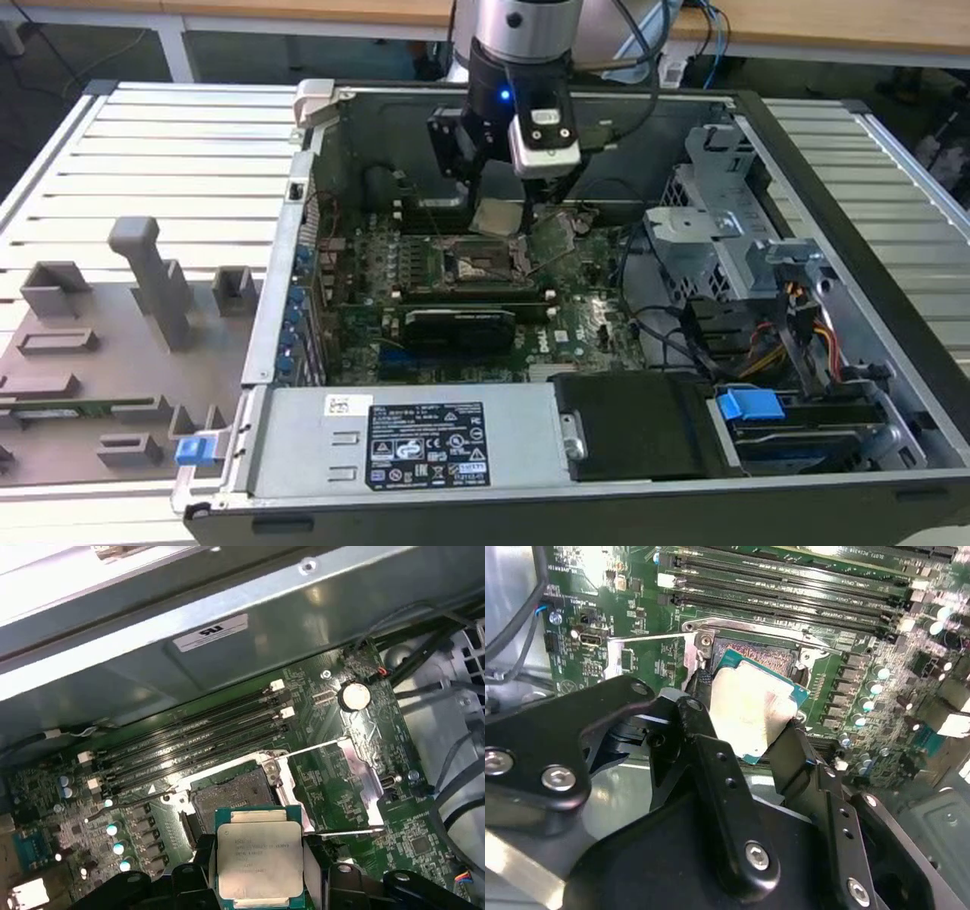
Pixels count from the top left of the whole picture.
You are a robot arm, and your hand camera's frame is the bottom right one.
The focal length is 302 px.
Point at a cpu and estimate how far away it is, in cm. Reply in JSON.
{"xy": [751, 709], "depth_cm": 14.3}
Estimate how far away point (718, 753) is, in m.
0.087
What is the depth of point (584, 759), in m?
0.067
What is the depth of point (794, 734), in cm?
13.9
